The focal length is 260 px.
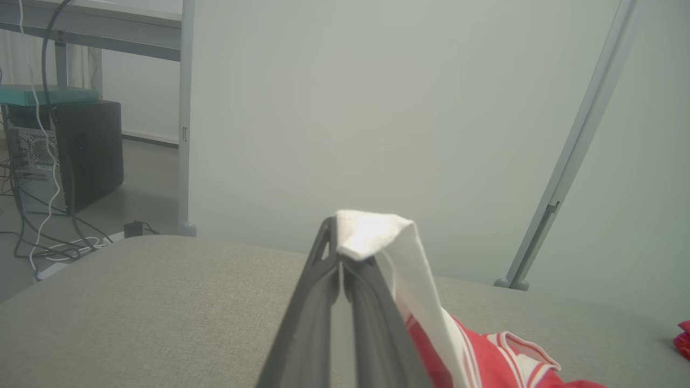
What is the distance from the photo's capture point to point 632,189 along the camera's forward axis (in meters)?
0.712

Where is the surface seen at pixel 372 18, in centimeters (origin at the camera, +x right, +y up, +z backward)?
(6.4, 42.1, -58.5)

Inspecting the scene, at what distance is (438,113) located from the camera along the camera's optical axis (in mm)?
653

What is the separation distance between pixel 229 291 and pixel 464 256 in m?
0.673

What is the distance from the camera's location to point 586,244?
772 millimetres

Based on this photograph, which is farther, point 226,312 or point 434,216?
point 434,216

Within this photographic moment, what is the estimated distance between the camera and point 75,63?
7.532 feet

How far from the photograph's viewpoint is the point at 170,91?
240.0 centimetres

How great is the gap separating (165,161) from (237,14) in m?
1.977

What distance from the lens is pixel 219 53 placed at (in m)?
0.607

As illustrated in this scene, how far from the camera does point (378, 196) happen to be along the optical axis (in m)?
0.722

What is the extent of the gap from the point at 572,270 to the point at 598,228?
5.76 inches

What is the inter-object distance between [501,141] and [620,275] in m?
0.627

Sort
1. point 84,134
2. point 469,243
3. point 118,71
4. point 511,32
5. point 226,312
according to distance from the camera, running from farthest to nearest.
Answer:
point 118,71
point 84,134
point 469,243
point 511,32
point 226,312

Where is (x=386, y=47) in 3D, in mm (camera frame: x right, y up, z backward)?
(98, 367, -605)

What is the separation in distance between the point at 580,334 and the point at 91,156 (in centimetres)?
177.0

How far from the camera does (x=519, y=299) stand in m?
0.456

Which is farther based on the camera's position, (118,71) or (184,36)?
(118,71)

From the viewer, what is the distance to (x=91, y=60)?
2300mm

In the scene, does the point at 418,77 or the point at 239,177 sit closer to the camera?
the point at 418,77

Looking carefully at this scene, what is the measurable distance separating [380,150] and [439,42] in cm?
27.7

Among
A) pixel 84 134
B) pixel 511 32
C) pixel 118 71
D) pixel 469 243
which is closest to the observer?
pixel 511 32

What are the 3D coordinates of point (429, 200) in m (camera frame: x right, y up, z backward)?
(0.234, 0.016, -0.725)
